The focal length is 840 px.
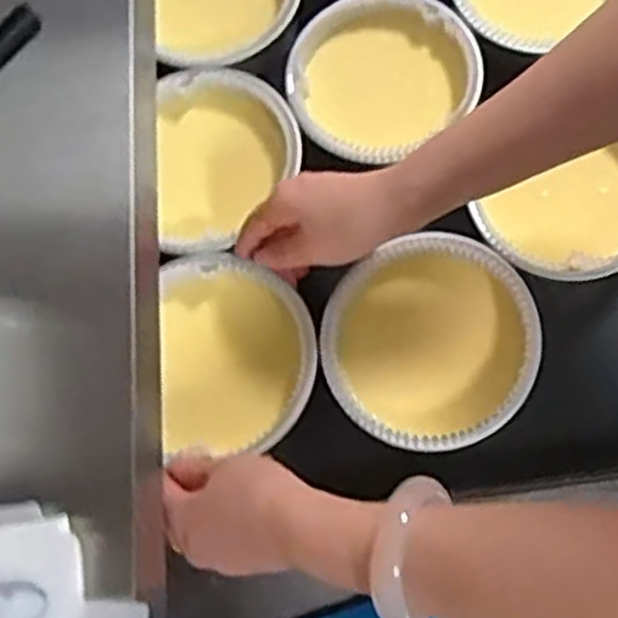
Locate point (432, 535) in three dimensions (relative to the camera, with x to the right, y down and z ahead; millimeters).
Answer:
(55, 98, 369)

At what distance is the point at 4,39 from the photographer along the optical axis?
41.9 centimetres

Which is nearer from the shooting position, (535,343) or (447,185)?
(447,185)

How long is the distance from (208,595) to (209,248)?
0.730 ft

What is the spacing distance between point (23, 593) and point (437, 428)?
26.1 centimetres

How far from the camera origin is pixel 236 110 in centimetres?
60.3

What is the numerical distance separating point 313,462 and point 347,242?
16.2 centimetres

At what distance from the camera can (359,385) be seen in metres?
0.533

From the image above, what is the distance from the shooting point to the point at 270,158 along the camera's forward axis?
0.612m

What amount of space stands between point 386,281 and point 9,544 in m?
0.280

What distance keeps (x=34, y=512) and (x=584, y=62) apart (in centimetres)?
32.5

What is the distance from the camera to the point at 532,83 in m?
0.426

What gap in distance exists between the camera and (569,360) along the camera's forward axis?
54.4cm

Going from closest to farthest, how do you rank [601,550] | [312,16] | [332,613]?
1. [601,550]
2. [332,613]
3. [312,16]

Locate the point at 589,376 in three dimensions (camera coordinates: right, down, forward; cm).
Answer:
(18.7, 4.5, 54.3)

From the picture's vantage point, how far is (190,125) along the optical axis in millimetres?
614

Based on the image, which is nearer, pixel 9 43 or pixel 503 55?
pixel 9 43

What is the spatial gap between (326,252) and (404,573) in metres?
0.189

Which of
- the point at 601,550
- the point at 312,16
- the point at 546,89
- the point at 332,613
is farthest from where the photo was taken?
the point at 312,16

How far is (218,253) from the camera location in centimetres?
56.0

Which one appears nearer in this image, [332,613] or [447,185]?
[447,185]

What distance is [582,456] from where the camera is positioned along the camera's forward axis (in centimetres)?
53.6

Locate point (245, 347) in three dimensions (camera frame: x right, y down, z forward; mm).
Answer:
(-40, 24, 564)
